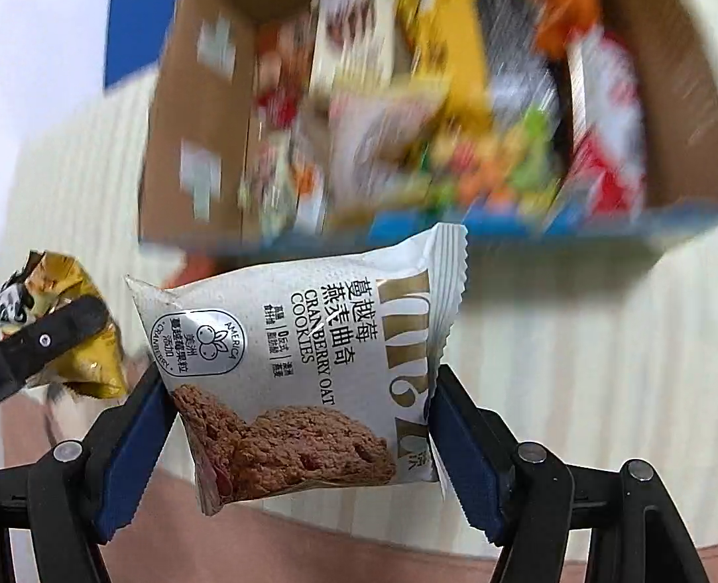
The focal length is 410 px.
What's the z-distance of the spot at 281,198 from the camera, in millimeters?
It's about 297 mm away.
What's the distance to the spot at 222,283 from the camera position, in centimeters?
Roughly 9.2 cm.
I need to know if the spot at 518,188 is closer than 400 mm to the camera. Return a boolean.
true
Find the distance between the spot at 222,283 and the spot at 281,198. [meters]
Roughly 0.218 m.
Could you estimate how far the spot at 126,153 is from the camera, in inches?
It's 15.9 in away.
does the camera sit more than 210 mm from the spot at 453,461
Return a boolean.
false
